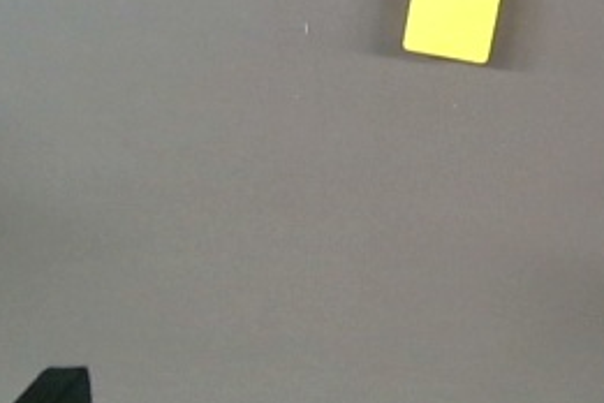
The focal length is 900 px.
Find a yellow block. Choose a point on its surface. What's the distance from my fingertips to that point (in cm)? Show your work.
Where the fingertips would meet: at (363, 397), depth: about 16.4 cm
Yellow block: at (454, 3), depth: about 51.9 cm
Forward = object depth - fingertip depth = 51.9 - 16.4 = 35.5 cm
Right of the fingertips: about 2.9 cm
Down from the fingertips: about -9.9 cm
Distance = sqrt(forward^2 + right^2 + down^2) = sqrt(35.5^2 + 2.9^2 + (-9.9)^2) = 37.0 cm
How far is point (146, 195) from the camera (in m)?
0.593
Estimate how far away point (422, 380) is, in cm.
60.0
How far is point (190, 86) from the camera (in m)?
0.579
